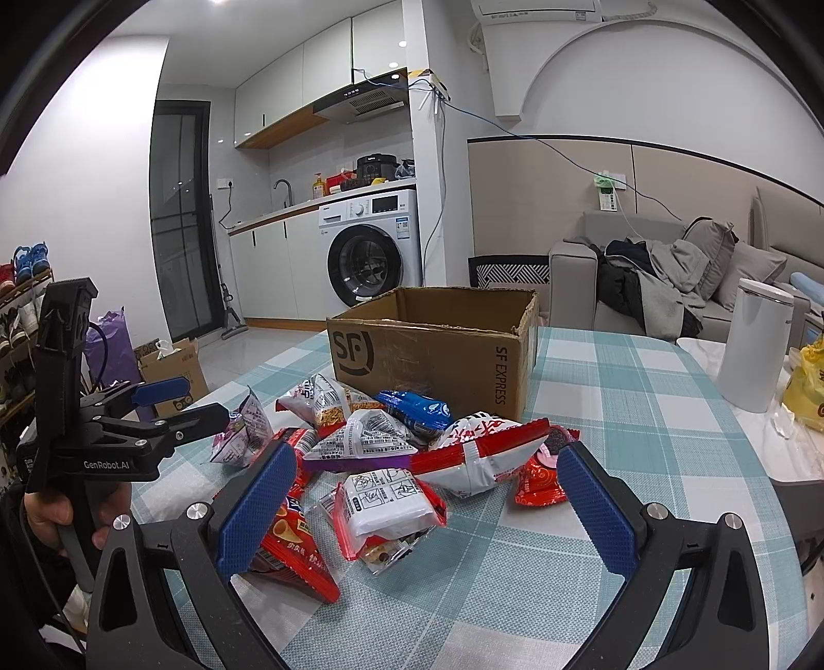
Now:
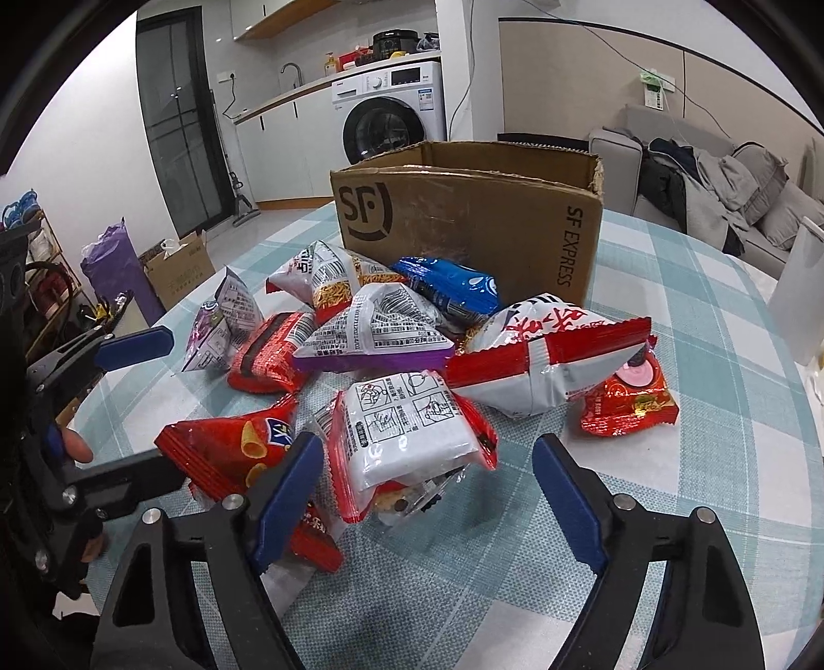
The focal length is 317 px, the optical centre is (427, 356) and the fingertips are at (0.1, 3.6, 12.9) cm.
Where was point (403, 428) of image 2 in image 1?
[383, 500]
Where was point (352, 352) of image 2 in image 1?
[347, 457]
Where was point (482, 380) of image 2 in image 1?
[434, 469]
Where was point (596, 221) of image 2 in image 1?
[518, 353]
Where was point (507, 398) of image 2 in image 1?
[452, 481]
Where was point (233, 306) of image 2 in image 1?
[253, 418]
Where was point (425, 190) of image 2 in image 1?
[397, 340]
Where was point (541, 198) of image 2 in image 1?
[476, 343]
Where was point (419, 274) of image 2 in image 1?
[394, 403]
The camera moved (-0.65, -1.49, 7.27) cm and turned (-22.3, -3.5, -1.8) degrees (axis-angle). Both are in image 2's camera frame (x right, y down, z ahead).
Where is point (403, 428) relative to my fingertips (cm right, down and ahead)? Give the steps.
Same point in image 1: (383, 500)
Lens distortion: too large to triangulate
Estimated depth ~ 11.7 cm
Right of the camera = (x - centre x) * depth / focal length = (403 - 427) * 11.7 / 317 = -0.9 cm
Down from the camera = (y - centre y) * depth / focal length = (428 - 356) * 11.7 / 317 = 2.7 cm
From the fingertips = (right, down, depth) - fingertips = (-0.9, 2.7, 11.7) - (0.1, 3.6, 12.9) = (-1.0, -0.9, -1.2) cm
Would the fingertips close on that exact spot? maybe
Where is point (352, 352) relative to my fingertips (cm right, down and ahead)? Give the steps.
Same point in image 1: (347, 457)
Lens distortion: too large to triangulate
Estimated depth ~ 15.8 cm
Right of the camera = (x - centre x) * depth / focal length = (352 - 427) * 15.8 / 317 = -3.7 cm
Down from the camera = (y - centre y) * depth / focal length = (352 - 356) * 15.8 / 317 = -0.2 cm
From the fingertips = (right, down, depth) - fingertips = (-3.7, -0.2, 15.8) - (0.1, 3.6, 12.9) = (-3.8, -3.8, 2.9) cm
Would the fingertips close on that exact spot? no
